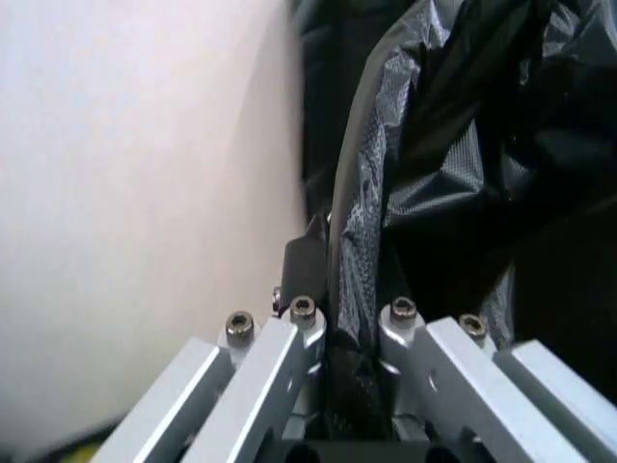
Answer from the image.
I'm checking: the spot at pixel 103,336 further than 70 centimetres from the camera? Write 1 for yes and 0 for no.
0
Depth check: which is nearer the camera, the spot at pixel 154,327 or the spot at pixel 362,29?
The spot at pixel 362,29
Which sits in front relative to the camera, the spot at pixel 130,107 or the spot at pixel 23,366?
The spot at pixel 130,107
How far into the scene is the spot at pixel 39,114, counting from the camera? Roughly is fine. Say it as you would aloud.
Thirty-two centimetres
